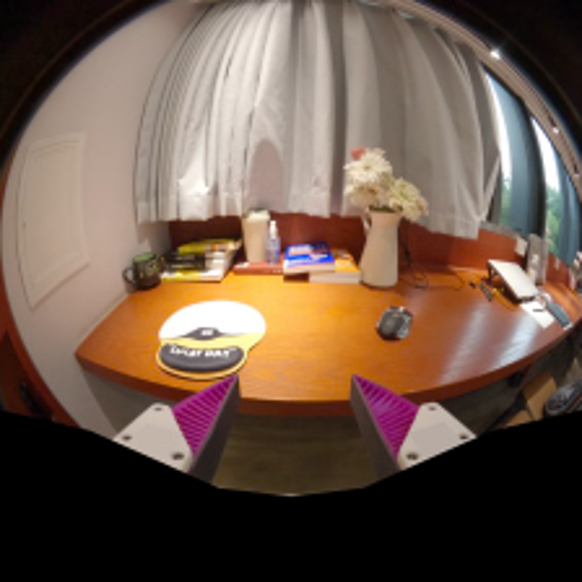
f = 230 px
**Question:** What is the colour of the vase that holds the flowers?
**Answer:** White

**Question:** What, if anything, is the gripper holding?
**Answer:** The gripper is not holding anything.

**Question:** So how far away from us is the dark mug at x=146, y=271 in this picture?
**Answer:** approx. 583 mm

**Question:** From where this photo was taken, how far away is the wooden table at x=313, y=357?
**Answer:** approx. 385 mm

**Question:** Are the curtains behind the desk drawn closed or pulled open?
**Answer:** The curtains behind the desk are drawn closed.

